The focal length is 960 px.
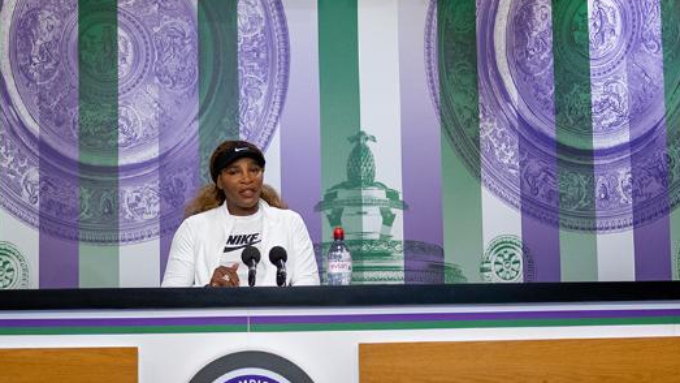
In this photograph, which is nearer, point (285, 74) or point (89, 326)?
point (89, 326)

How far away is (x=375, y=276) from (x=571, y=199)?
138 cm

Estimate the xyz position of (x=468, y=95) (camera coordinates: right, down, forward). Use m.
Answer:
(0.86, -0.64, 6.55)

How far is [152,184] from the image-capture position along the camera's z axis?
6447 millimetres

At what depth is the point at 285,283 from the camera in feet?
13.3

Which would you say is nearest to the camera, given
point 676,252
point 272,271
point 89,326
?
point 89,326

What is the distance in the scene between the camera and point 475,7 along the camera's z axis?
21.7 feet

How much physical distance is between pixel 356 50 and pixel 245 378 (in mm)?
3735

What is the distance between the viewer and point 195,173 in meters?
6.49

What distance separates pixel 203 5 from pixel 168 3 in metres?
0.24

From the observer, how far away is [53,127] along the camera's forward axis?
631 centimetres

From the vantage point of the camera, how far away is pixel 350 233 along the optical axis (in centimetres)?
651

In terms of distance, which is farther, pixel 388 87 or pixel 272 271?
pixel 388 87

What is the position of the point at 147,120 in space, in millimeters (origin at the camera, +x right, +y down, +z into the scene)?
(-1300, -477, 6474)

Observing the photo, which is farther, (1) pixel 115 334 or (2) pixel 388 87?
(2) pixel 388 87

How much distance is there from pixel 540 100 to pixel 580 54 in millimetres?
389

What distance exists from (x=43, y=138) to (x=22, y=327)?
3.17 meters

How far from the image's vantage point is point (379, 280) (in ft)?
21.1

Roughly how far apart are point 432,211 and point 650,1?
1892 mm

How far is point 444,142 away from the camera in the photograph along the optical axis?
21.5ft

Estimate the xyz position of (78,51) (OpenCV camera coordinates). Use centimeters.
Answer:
(-175, -93, 643)

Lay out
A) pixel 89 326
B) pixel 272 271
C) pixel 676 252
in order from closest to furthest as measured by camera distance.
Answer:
1. pixel 89 326
2. pixel 272 271
3. pixel 676 252

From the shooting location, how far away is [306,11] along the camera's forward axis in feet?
22.0
